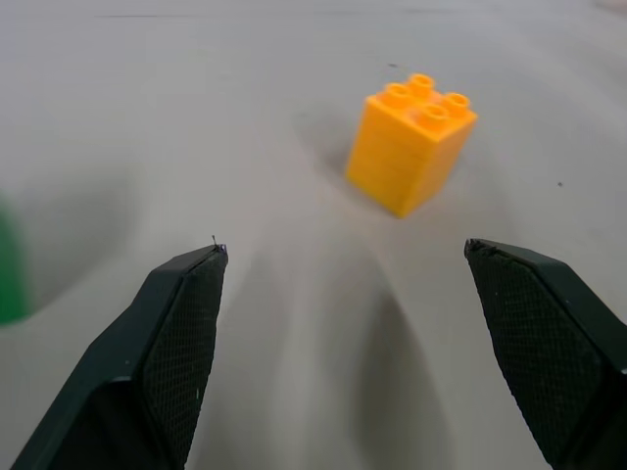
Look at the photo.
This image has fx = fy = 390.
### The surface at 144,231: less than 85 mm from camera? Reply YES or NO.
NO

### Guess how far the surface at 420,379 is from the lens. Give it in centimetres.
about 11.3 cm

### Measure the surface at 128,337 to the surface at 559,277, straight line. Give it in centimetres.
about 7.6 cm

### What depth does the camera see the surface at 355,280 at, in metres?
about 0.136 m

